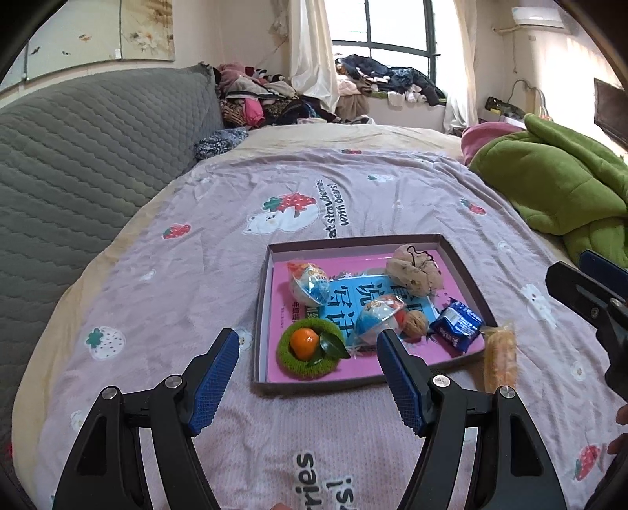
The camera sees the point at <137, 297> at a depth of 339 millimeters.
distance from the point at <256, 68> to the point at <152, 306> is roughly 2549 millimeters
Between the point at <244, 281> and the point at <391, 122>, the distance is 2692 millimeters.
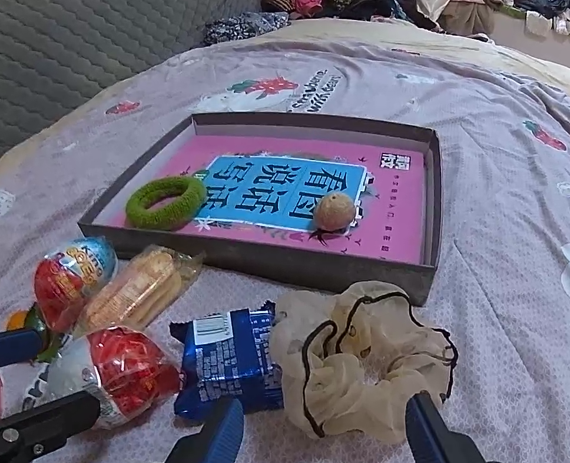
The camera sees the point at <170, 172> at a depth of 393 millimeters.
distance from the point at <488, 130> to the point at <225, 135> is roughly 348 millimeters
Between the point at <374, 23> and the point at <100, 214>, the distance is 1485 millimeters.
